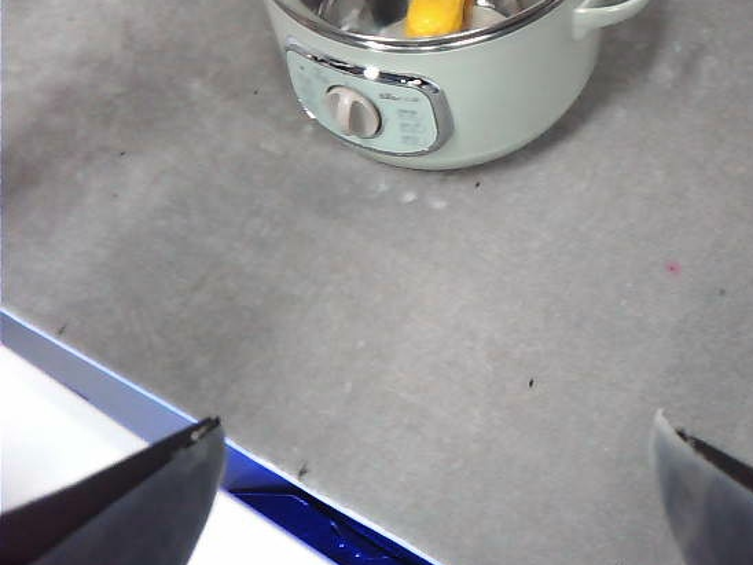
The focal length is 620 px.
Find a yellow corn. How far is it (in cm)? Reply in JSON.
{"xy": [434, 14], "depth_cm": 43.5}
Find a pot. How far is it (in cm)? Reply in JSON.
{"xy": [459, 99], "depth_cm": 39.6}
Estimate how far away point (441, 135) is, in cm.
41.8
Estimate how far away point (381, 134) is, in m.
0.421
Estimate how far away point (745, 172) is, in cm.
46.7
